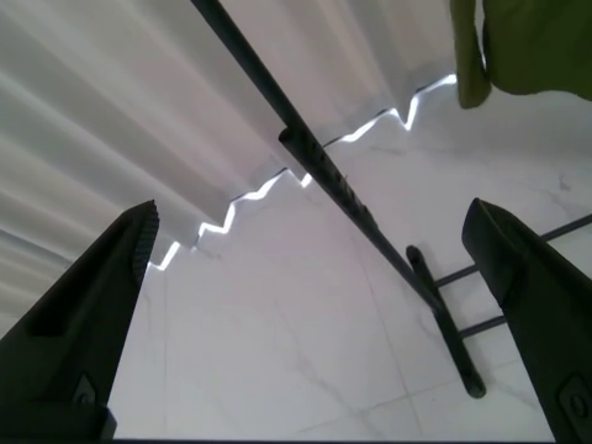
Judging by eye, the spot at pixel (447, 369) is 97 centimetres from the camera.
Straight-line distance, the spot at pixel (4, 300) to the spot at pixel (243, 416): 120 centimetres.
Looking through the camera, the spot at pixel (179, 306) is about 151 centimetres away.
In this image, the depth of the spot at pixel (243, 416) is roughly 117 centimetres.
The range from the camera to the spot at pixel (4, 300) is 164 centimetres.
From where the picture was taken, the spot at pixel (432, 225) is about 116 centimetres away.
The z-distance from the camera to the spot at pixel (213, 70) is 112 centimetres.
The camera sees the spot at pixel (405, 334) at a depth of 106 centimetres.
